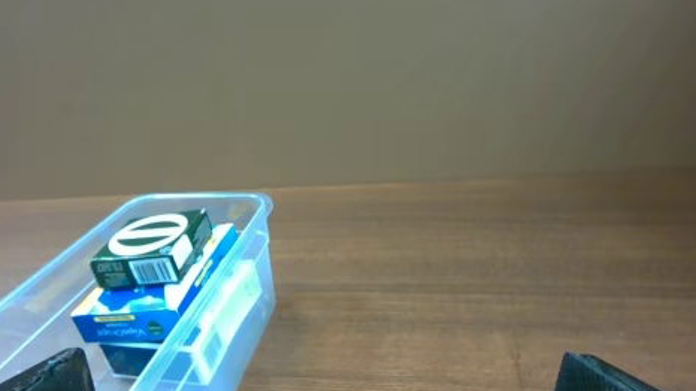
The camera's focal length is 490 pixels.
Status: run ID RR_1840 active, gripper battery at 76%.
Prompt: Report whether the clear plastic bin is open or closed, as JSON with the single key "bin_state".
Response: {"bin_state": "open"}

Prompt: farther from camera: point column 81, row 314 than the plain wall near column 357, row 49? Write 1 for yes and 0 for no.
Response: 0

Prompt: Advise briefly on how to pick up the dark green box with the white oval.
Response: Grip opposite sides gently, lift straight up

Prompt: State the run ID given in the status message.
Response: RR_1840

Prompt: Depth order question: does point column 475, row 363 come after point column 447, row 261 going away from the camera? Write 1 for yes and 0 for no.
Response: 0

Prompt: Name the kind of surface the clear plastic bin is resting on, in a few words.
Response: A brown wooden tabletop

